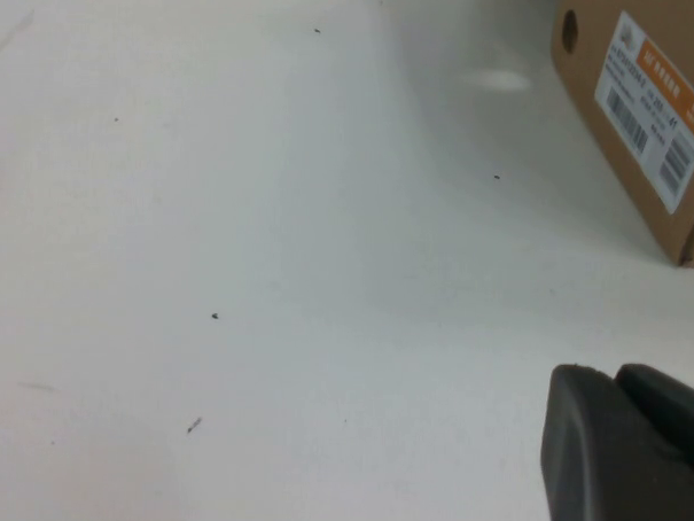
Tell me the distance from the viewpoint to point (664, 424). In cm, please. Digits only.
9
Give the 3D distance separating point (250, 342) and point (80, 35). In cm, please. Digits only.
28
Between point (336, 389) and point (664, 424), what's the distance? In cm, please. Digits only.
17
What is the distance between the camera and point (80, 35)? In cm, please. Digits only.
44
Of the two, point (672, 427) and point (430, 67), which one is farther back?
point (430, 67)
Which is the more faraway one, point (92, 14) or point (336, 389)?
point (92, 14)
